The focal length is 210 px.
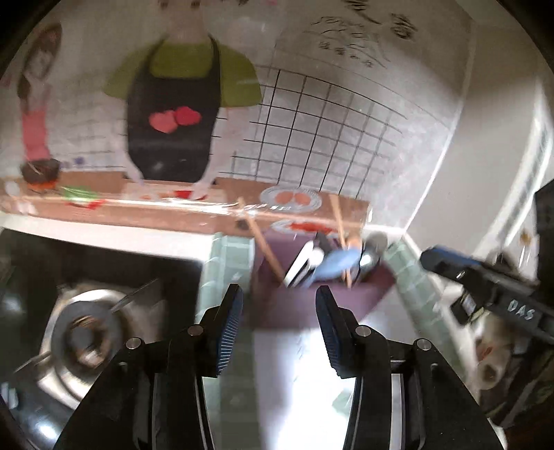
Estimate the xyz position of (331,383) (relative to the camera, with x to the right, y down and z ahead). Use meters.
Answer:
(0.073, 0.201, 0.230)

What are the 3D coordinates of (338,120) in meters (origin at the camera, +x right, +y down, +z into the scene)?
(0.099, -0.187, 0.304)

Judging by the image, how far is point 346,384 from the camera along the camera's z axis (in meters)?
0.229

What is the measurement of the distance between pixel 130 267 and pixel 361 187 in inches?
17.73

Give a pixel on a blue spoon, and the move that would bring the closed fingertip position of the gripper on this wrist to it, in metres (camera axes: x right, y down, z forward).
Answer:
(337, 263), offset (0.073, 0.002, 0.123)

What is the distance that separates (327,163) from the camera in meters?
0.354

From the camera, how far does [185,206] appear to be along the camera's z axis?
36.7cm

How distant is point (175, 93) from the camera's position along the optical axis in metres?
0.242

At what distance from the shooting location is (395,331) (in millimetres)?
310

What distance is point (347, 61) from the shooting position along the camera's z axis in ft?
0.778

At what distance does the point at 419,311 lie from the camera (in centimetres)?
35.1

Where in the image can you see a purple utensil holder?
(304, 304)

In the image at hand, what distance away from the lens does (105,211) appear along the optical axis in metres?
0.332

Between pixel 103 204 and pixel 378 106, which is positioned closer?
pixel 378 106

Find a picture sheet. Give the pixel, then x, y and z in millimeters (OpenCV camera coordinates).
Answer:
[173, 122], at (-164, -176, 272)

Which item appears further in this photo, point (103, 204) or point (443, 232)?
point (443, 232)

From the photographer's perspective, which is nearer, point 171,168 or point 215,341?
point 215,341

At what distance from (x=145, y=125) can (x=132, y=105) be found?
1.84 inches

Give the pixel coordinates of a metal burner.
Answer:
[87,328]

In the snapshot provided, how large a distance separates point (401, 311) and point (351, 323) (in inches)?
14.13

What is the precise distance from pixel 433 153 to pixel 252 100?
1.272 ft
